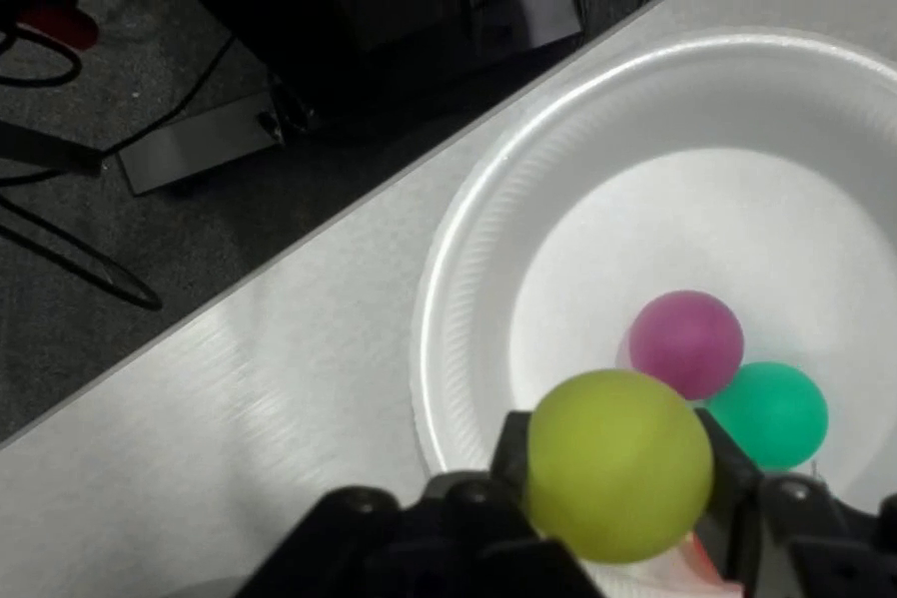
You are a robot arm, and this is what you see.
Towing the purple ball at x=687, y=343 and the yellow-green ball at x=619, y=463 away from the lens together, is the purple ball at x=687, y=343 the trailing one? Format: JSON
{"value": "no"}
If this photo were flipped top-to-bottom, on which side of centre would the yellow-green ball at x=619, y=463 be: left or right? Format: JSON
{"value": "right"}
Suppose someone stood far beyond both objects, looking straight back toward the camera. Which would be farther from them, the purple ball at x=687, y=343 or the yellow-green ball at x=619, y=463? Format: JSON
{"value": "the yellow-green ball"}
